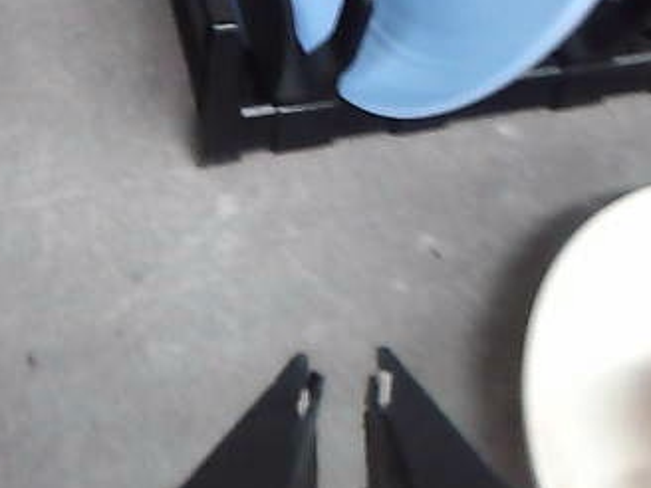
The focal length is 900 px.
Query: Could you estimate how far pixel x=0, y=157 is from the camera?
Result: 33.0 centimetres
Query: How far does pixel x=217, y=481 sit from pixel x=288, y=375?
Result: 3.0 centimetres
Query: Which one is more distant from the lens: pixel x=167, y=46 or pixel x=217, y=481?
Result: pixel x=167, y=46
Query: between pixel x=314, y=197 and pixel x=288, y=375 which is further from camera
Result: pixel x=314, y=197
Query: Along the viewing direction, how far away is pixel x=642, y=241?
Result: 34.0 centimetres
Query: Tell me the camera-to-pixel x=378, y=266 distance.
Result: 33.7 centimetres
